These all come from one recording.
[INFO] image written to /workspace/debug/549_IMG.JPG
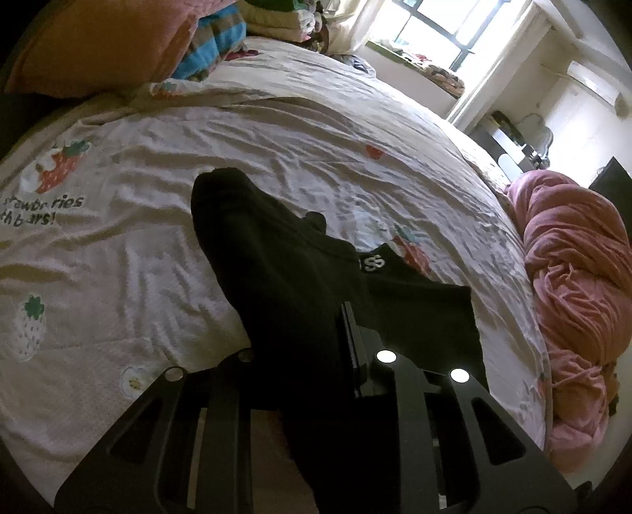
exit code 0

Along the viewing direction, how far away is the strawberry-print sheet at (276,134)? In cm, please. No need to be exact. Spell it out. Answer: thirty-nine centimetres
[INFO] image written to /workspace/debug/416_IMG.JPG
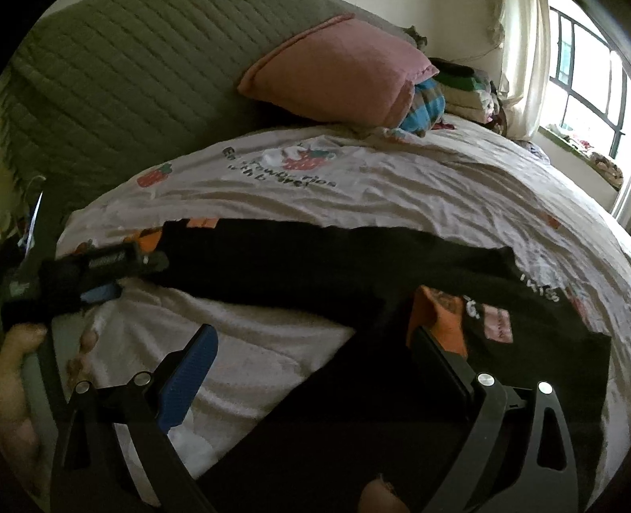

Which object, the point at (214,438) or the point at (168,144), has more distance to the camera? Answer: the point at (168,144)
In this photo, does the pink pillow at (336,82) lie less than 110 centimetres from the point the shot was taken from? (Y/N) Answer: Y
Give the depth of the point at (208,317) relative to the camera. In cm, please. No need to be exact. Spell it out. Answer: twenty centimetres
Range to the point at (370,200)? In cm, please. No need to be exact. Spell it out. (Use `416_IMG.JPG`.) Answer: thirty-six centimetres
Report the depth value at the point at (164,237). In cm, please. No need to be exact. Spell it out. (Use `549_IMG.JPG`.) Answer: twenty-three centimetres
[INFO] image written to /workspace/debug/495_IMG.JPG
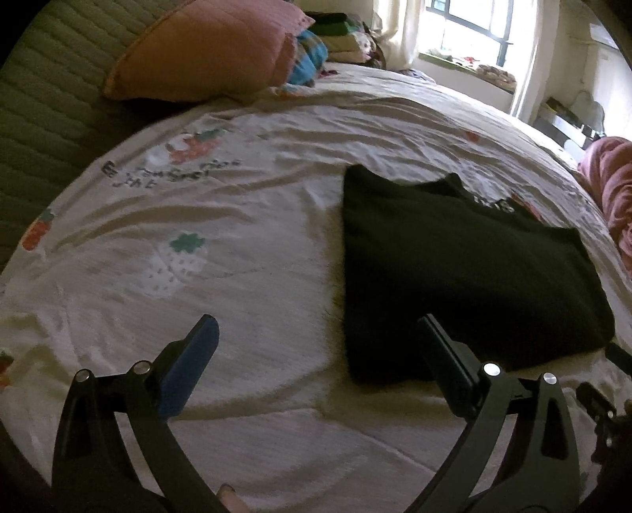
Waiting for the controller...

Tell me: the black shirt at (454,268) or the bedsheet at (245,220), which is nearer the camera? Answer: the black shirt
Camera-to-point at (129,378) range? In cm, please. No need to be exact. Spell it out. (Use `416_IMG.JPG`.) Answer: fourteen centimetres
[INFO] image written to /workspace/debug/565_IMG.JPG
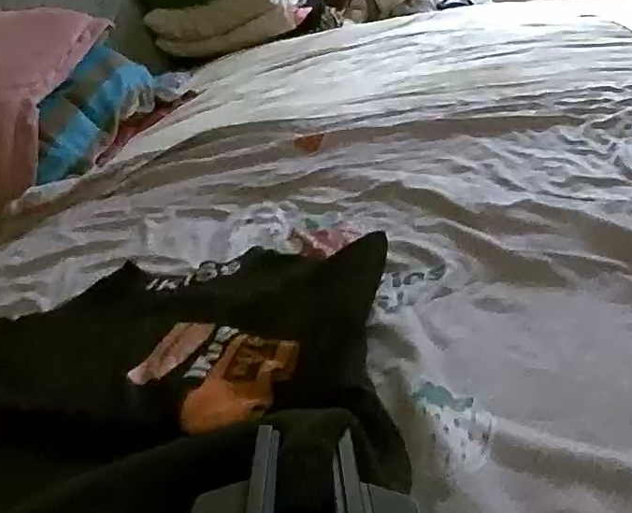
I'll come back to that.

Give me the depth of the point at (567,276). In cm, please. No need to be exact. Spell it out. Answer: thirty-eight centimetres
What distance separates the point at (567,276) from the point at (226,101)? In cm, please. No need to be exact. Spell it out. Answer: ninety-eight centimetres
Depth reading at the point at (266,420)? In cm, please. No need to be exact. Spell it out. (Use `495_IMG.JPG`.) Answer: eleven centimetres
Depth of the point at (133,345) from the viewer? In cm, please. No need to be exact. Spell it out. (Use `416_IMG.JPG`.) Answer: sixteen centimetres
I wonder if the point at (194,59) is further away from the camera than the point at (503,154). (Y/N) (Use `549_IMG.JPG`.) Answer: N
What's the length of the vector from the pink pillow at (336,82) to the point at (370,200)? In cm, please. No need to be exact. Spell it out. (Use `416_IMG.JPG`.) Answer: thirty-eight centimetres
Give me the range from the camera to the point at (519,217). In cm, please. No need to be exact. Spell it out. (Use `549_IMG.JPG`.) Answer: seventy-three centimetres
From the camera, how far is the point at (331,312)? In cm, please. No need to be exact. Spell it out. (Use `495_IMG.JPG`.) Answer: seventeen centimetres
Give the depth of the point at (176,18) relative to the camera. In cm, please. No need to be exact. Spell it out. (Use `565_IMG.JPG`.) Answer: one hundred eighty-seven centimetres
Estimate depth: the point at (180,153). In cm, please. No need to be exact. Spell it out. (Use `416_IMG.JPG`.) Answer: fifty centimetres
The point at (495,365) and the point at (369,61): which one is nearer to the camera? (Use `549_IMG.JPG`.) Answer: the point at (495,365)
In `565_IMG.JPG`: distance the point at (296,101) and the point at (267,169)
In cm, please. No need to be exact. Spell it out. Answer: thirty-eight centimetres
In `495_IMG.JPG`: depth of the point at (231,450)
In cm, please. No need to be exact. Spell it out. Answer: ten centimetres
